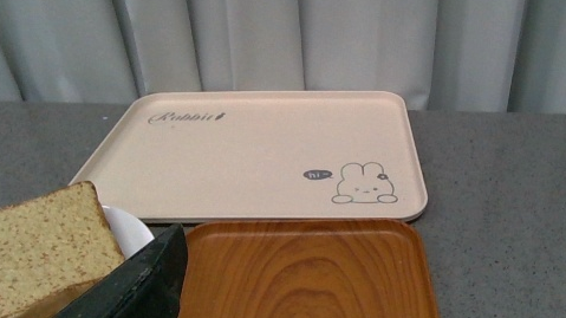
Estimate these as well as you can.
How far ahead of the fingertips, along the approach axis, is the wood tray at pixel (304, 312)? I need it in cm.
That'd be 17.2 centimeters.
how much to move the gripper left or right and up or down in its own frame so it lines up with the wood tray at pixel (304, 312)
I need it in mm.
Go 31 millimeters to the left and 241 millimeters down.
